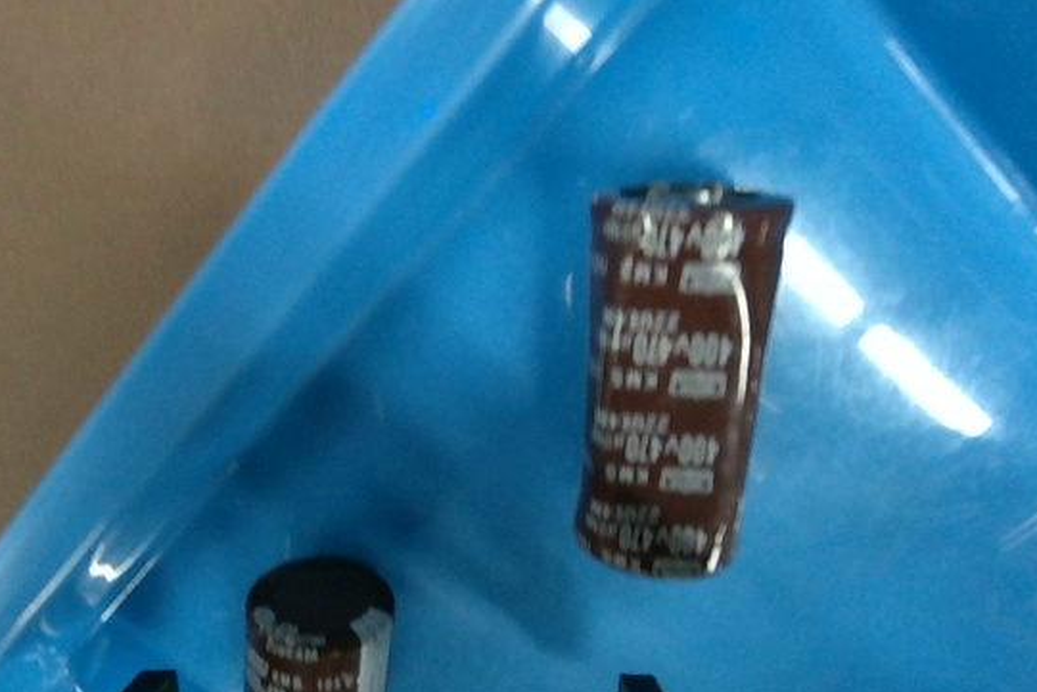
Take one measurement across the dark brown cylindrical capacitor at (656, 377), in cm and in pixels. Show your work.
Actual size ≈ 2.5 cm
Edges: (590, 374), (758, 383)
Apparent size = sqrt((758 - 590)^2 + (383 - 374)^2) = 168 px
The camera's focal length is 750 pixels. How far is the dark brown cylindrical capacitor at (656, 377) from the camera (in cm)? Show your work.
Distance = focal length * actual size / apparent size = 750 * 2.5 / 168 = 11.2 cm
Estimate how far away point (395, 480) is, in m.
0.152
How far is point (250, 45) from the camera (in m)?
0.121
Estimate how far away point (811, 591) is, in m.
0.157
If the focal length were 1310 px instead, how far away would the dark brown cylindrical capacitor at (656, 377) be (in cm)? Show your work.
Distance = focal length * actual size / apparent size = 1310 * 2.5 / 168 = 19.5 cm
